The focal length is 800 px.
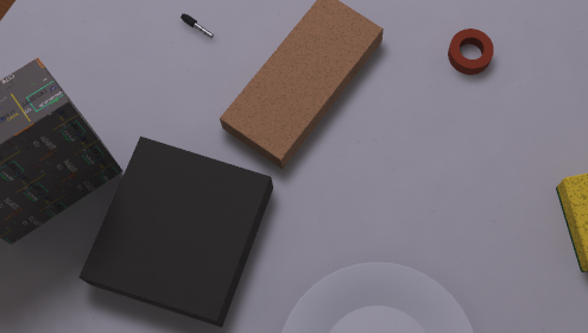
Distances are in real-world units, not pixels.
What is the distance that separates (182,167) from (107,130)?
0.424 feet

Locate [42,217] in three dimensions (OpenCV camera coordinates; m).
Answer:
(-0.292, 0.059, 0.965)

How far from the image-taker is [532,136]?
3.246 feet

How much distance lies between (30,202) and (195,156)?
18.7 cm

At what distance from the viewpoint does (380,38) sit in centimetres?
102.7

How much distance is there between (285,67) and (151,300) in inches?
12.68

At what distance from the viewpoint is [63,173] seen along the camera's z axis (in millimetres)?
910

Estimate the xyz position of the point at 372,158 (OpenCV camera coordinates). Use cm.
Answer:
(9.7, -1.0, 99.0)

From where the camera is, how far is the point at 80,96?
1.035 m

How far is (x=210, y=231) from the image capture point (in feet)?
3.030

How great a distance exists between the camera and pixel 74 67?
104.9 cm

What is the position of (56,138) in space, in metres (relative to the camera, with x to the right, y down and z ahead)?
(-0.241, -0.028, 0.842)

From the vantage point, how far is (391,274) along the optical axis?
3.038 ft

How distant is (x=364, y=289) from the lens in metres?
0.927

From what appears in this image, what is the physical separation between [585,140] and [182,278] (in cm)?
52.1

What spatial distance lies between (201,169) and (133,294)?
0.160 m

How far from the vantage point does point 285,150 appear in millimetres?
961

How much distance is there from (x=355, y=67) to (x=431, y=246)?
0.243 metres
